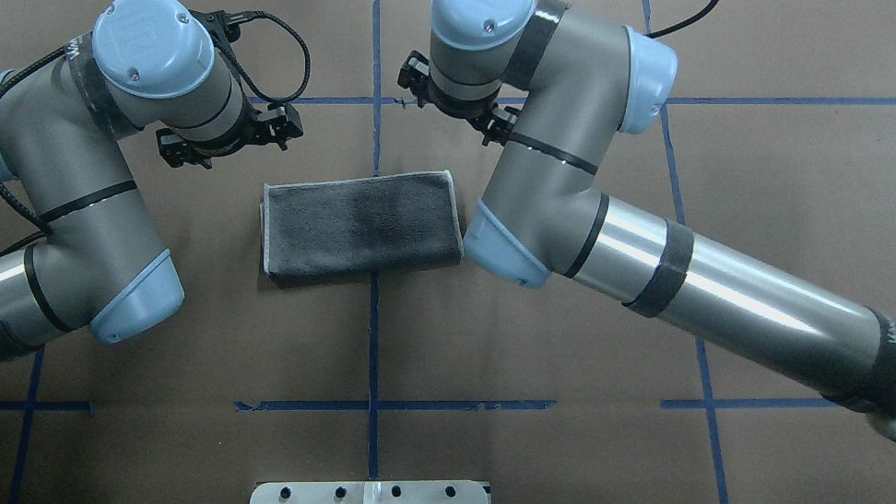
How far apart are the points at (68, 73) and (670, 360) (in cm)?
71.3
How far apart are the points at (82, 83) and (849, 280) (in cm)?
89.8
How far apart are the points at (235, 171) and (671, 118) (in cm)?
60.0
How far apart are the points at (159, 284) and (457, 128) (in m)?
0.50
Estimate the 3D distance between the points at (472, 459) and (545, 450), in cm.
8.4
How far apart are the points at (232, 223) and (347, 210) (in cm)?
15.0
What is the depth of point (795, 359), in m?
0.47
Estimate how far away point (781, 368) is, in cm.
48.3
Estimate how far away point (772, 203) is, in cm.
85.2
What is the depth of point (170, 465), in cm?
73.2
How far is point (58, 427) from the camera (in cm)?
74.1
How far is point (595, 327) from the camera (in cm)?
79.1
